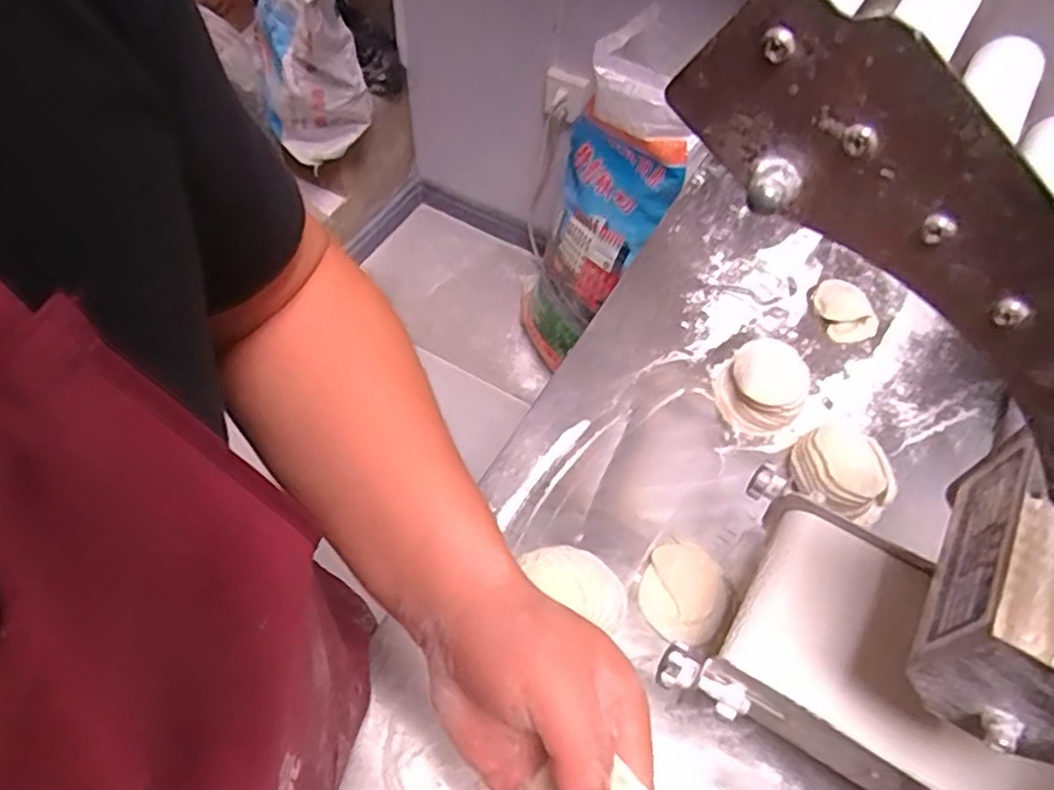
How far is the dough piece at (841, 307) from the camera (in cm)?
75.5
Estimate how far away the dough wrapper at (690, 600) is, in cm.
58.0
